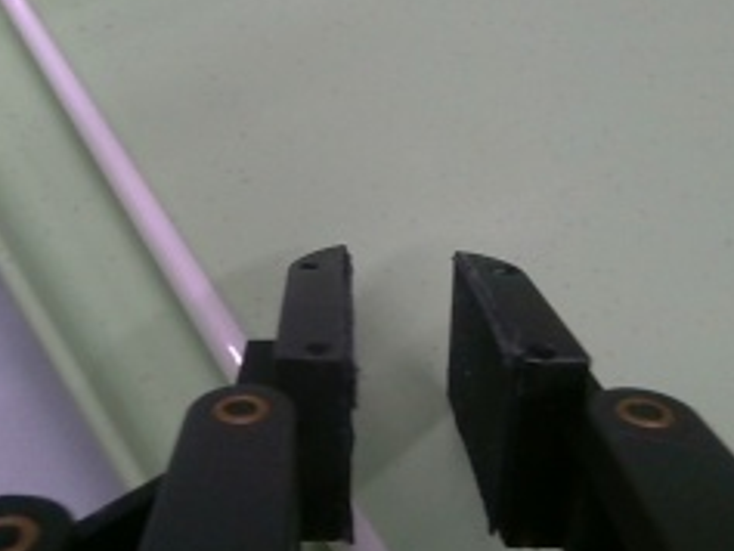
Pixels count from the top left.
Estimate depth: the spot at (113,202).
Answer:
The spot at (113,202) appears at a camera distance of 118 millimetres.
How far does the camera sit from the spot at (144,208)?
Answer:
The distance between the lens and the spot at (144,208) is 117 millimetres.
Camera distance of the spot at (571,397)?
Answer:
Looking through the camera, the spot at (571,397) is about 73 millimetres away.
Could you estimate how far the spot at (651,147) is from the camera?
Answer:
Measured from the camera, the spot at (651,147) is 143 millimetres away.
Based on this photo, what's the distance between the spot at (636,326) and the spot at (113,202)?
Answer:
Between the spot at (636,326) and the spot at (113,202), the distance is 97 millimetres.
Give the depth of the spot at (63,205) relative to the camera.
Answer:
The photo places the spot at (63,205) at a depth of 116 millimetres.
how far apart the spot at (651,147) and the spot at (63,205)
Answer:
Between the spot at (651,147) and the spot at (63,205), the distance is 117 millimetres.
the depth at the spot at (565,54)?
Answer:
Seen from the camera, the spot at (565,54) lies at a depth of 150 millimetres.
